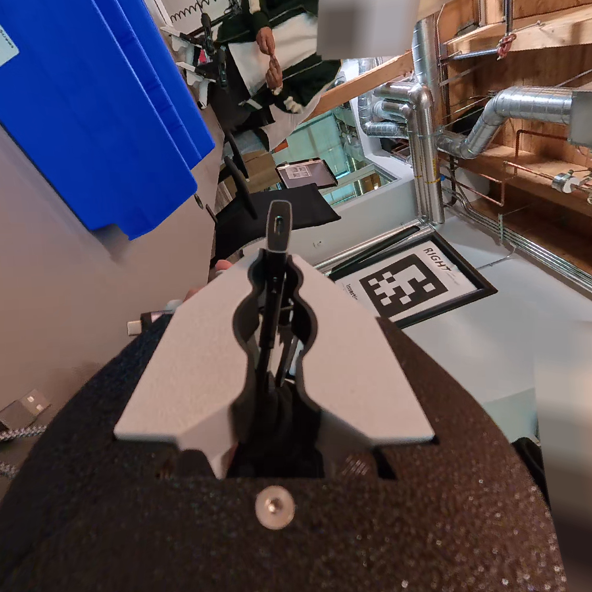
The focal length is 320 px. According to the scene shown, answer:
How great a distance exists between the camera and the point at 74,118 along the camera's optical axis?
0.672ft

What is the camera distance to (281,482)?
0.05 m

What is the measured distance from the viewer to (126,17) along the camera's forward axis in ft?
1.06

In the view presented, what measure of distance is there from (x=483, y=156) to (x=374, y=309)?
3.80 metres

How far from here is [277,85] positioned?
1317 millimetres

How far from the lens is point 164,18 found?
1194 millimetres

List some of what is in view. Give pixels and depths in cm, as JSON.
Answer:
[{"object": "marker sign", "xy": [403, 285], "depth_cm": 76.6}, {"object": "black plug", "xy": [272, 302], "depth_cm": 12.9}, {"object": "person", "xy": [276, 71], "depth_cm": 122.9}, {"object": "blue bin", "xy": [62, 71], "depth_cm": 18.9}]

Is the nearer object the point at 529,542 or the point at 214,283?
the point at 529,542

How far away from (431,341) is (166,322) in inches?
129.99

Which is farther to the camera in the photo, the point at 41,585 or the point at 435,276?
the point at 435,276

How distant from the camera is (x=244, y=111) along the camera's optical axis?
1.49m

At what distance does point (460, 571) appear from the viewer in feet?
0.15

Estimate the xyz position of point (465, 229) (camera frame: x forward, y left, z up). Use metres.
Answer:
(4.110, -2.096, 0.835)

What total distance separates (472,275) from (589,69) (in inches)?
125.66

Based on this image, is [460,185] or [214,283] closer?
[214,283]

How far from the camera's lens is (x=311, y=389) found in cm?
7.4

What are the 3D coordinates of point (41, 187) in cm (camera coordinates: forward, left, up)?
(22.0, 18.7, 7.9)

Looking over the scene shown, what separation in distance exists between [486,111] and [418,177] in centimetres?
121.0
